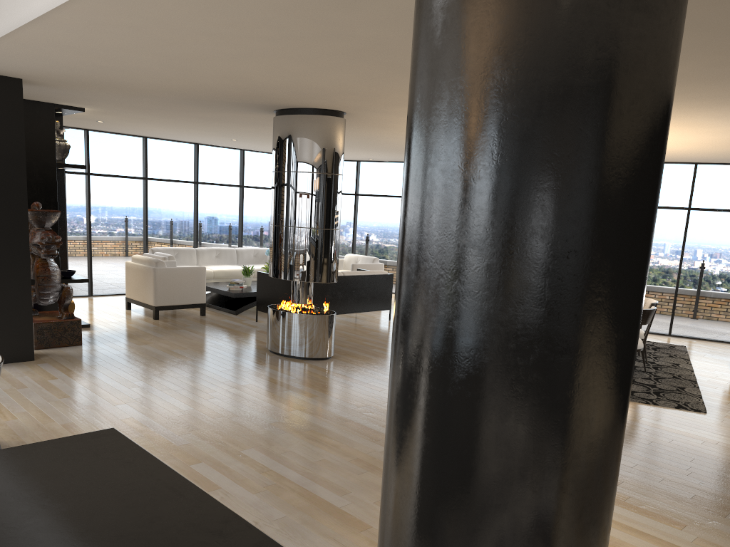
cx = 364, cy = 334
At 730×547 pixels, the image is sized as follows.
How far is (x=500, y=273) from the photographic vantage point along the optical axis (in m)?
2.01

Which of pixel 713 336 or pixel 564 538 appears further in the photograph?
pixel 713 336

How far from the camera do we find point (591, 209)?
6.46 ft

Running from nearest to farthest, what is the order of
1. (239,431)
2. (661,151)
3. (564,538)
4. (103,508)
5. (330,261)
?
1. (103,508)
2. (661,151)
3. (564,538)
4. (239,431)
5. (330,261)

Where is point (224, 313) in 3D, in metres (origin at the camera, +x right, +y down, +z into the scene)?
(-2.21, -0.33, 9.88)

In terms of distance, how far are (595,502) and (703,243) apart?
9.06 metres

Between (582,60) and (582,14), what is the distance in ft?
0.42

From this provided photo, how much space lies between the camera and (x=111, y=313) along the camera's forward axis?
364 inches

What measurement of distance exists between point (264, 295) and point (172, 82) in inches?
151

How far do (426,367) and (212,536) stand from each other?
1.09 meters

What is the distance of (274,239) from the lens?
23.4ft

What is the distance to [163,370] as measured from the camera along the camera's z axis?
6.40 meters

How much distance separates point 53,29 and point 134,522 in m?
3.95

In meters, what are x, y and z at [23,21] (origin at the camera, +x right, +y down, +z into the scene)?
(-2.15, -1.97, 3.97)

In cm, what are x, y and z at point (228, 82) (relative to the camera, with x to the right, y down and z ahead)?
(-120, -220, 551)

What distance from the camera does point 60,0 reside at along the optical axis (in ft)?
11.5

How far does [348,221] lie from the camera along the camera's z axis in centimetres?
1365

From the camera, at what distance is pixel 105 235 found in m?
10.7

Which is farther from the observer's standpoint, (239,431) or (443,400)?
(239,431)

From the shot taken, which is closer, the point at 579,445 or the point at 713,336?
the point at 579,445

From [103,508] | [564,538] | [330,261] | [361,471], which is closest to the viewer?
[103,508]

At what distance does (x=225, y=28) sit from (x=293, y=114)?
9.82ft

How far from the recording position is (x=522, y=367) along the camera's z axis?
6.74ft
